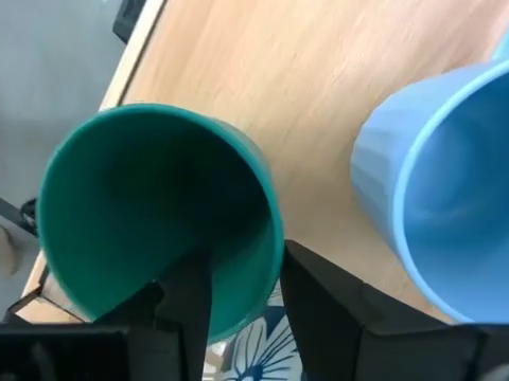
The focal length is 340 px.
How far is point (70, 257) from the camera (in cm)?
10.8
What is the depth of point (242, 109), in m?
0.19
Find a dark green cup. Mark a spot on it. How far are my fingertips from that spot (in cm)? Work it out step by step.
Where the fingertips would meet: pixel (247, 253), depth ≈ 11.0 cm
Dark green cup: pixel (159, 212), depth ≈ 16.2 cm
Forward = object depth - fingertip depth = 16.2 - 11.0 = 5.2 cm
Right of the fingertips ≈ -3.6 cm
Down from the fingertips ≈ -1.0 cm
Straight-line distance = sqrt(forward^2 + right^2 + down^2) = sqrt(5.2^2 + (-3.6)^2 + (-1.0)^2) = 6.4 cm
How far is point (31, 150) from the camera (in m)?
1.31
